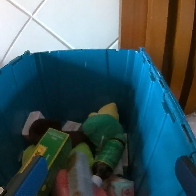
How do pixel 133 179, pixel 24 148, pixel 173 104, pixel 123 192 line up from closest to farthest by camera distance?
pixel 173 104
pixel 123 192
pixel 133 179
pixel 24 148

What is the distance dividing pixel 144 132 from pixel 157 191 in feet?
0.456

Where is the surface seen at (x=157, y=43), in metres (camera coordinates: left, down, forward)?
(-0.269, -0.259, 0.681)

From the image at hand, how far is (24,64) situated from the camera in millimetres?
477

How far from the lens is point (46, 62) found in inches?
21.40

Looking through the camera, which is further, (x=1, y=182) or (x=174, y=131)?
(x=1, y=182)

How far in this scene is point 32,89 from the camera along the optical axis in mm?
521

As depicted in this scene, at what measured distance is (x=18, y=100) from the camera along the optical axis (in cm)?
44.4

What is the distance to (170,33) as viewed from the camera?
678 mm

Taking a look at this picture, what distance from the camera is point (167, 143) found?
0.672 feet

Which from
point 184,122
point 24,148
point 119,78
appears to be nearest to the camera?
point 184,122

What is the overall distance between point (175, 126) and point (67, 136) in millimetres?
243

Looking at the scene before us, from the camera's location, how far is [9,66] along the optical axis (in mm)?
403

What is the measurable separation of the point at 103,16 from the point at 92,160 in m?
0.661

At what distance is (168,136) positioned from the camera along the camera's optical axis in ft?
0.669

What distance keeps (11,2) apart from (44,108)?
0.588 m

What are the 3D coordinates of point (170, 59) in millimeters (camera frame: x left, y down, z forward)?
(-369, -202, 749)

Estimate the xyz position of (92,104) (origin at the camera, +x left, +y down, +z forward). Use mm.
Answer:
(21, 25, 597)

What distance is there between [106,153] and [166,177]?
21.3 centimetres

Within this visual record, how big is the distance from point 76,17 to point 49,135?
0.604m

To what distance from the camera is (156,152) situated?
24.0cm

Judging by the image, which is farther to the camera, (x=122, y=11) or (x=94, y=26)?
(x=94, y=26)
